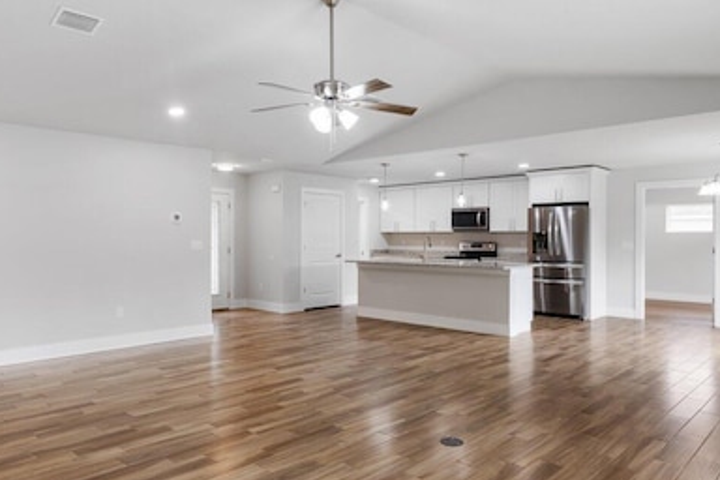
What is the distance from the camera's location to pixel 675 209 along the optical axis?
1125 cm

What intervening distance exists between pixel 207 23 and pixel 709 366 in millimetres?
5767

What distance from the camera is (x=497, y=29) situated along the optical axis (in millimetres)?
4173

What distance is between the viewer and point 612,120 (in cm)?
537

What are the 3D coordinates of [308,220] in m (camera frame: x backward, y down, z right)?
(-9.53, -0.36, -0.97)

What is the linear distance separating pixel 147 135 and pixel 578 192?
6.55m

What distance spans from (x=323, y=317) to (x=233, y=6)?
18.7ft

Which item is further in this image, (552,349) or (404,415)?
(552,349)

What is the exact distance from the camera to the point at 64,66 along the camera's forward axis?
4.21 meters

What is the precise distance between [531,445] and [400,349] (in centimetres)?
281

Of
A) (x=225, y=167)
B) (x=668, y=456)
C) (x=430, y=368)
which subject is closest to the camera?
(x=668, y=456)

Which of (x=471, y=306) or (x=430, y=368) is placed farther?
(x=471, y=306)

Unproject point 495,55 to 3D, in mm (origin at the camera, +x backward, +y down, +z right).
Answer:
(-5003, -1719, 1241)

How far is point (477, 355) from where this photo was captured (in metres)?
5.92

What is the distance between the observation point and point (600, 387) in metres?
4.77

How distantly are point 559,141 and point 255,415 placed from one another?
460 cm

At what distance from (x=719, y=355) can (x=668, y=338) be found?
976 mm

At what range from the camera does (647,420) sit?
3.92 metres

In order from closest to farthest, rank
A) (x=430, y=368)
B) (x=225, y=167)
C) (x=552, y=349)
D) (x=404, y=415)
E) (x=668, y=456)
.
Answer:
(x=668, y=456) < (x=404, y=415) < (x=430, y=368) < (x=552, y=349) < (x=225, y=167)

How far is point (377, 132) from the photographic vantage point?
24.0 feet

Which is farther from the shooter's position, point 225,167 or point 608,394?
point 225,167

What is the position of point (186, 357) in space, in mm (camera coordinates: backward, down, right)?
(-5683, 1287, -1924)

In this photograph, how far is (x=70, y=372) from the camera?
195 inches
